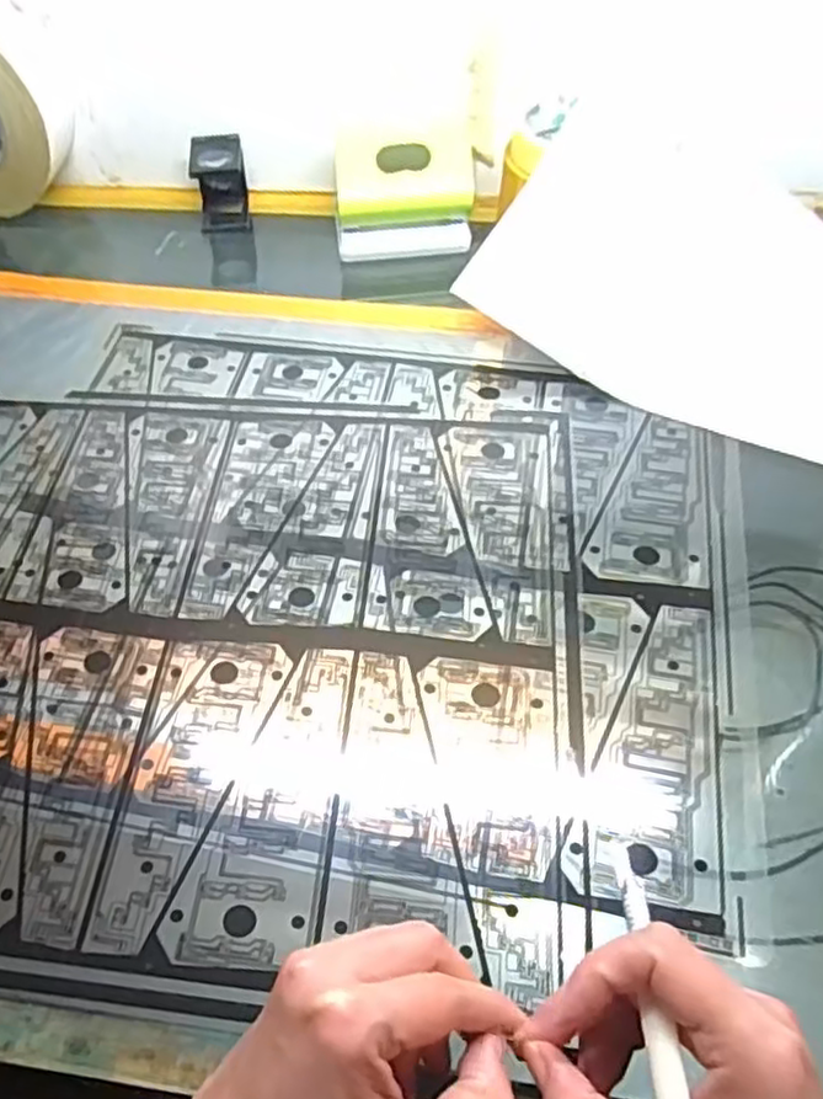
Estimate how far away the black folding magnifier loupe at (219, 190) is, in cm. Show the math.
Endpoints: (212, 135), (225, 234)
Physical span ≈ 7.9 cm
Apparent span = sqrt((225 - 212)^2 + (234 - 135)^2) = 100 px
Focal length ≈ 780 px
Distance from the camera = focal length * physical span / apparent span = 780 * 7.9 / 100 = 61.6 cm
